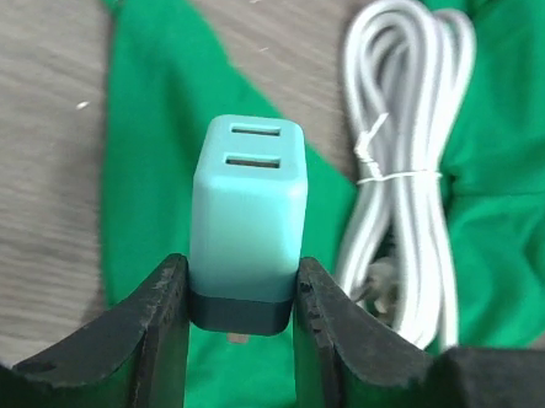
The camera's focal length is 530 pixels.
**Question:** what depth is the spot at <533, 130> at
Measure in inches. Number only.
**Answer:** 12.3

**Question:** Which is the far one, the spot at <124, 364> or the spot at <172, 338>?
**Answer:** spot at <172, 338>

**Question:** Please compute the straight-line distance between the spot at <124, 364> and the spot at <177, 257>. Measure in inches. Number only.
**Answer:** 2.7

**Question:** Tell me how far into the scene the spot at <276, 181> sits, measured from the camera. Measure in inches. Number only.
**Answer:** 4.4

**Question:** Nearer to camera: the spot at <375, 16>, or the spot at <177, 257>?
**Answer:** spot at <177, 257>

**Question:** Tell me the distance from the viewpoint to the spot at <94, 366>. Measure in inches. Number only.
**Answer:** 2.9

**Question:** Please compute the straight-line distance between the spot at <375, 16> and the spot at <276, 181>. Measure in inches. Number only.
**Answer:** 7.2

